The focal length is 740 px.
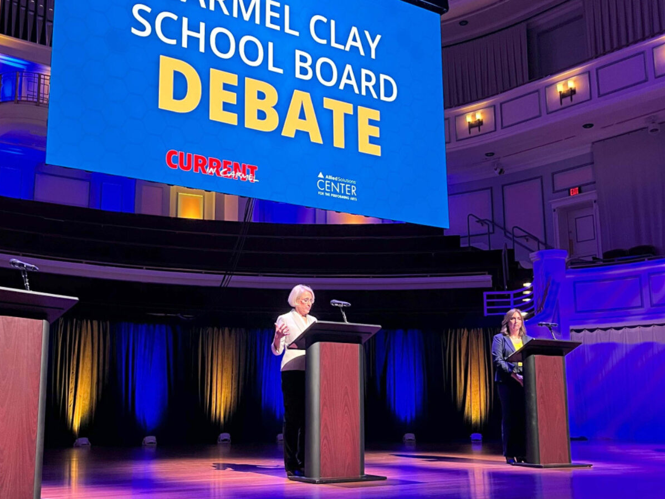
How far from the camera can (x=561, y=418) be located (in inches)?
192

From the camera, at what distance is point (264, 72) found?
473 centimetres

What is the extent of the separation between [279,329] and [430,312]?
20.2 feet

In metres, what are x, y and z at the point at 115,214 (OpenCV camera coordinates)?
(-3.11, -0.50, 10.63)

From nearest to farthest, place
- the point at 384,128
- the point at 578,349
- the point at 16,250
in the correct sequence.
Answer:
1. the point at 384,128
2. the point at 16,250
3. the point at 578,349

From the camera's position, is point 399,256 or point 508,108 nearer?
point 399,256

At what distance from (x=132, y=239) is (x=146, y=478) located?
19.2 ft

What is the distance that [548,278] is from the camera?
970 cm

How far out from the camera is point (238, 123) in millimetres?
4574

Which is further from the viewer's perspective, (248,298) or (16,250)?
(248,298)

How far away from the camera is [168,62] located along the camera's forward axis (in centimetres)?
439

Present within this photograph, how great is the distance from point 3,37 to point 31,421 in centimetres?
1034

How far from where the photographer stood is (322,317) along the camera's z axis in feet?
33.8

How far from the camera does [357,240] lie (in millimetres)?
10800

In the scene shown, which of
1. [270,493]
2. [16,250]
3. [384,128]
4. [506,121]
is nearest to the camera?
[270,493]

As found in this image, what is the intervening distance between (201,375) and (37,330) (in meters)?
7.95

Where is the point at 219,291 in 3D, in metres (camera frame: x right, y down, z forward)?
(-1.49, 0.55, 9.77)

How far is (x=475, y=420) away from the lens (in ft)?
35.1

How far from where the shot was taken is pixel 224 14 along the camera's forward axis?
464 centimetres

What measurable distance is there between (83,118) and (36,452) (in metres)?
2.06

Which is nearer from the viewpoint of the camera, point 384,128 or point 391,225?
point 384,128

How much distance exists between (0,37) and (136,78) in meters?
8.44

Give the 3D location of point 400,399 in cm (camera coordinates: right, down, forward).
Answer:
(101, 221, 1097)
